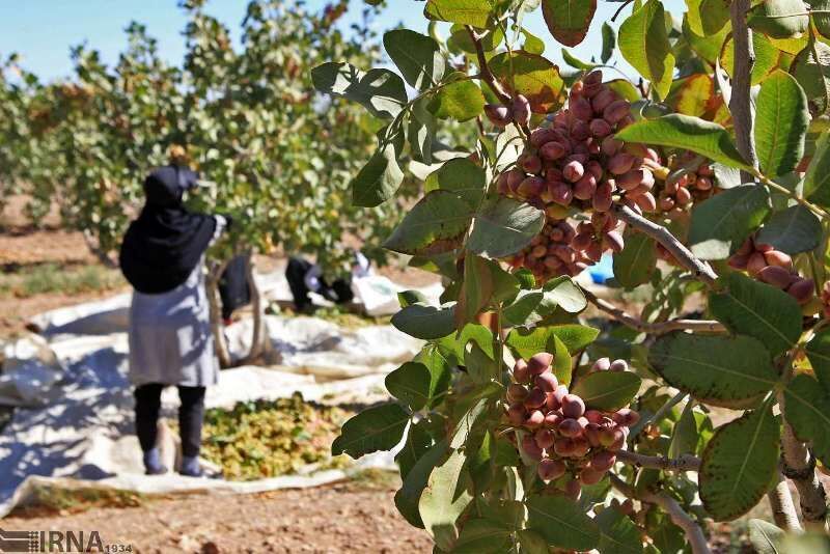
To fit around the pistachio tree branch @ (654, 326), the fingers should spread 10 millimetres.
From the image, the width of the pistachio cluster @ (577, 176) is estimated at 115 millimetres.
